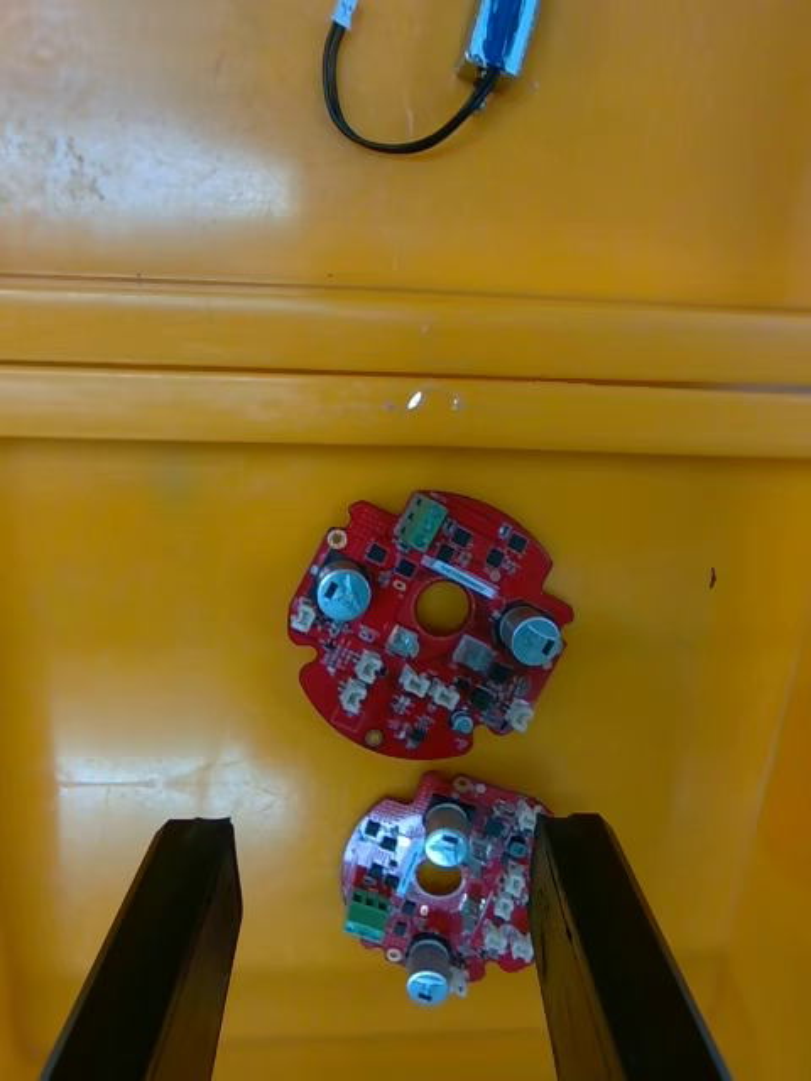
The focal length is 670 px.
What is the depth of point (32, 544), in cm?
21.4
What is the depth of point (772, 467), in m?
0.225
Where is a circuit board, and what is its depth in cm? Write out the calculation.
Location: (372, 666)
Opposite edges: (370, 747), (484, 504)
Size in the image = √((484 - 370)² + (747 - 504)²) = 268 px
True size ≈ 9.0 cm
Depth = focal length × true size / size in the image = 670 × 9.0 / 268 = 22.5 cm
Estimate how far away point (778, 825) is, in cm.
25.8
